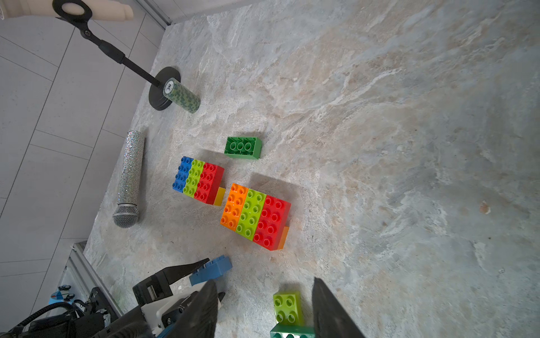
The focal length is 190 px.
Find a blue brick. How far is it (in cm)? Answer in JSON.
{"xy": [212, 270], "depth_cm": 30.7}
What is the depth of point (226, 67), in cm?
44.5
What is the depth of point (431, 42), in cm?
25.0
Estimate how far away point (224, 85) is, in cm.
43.4
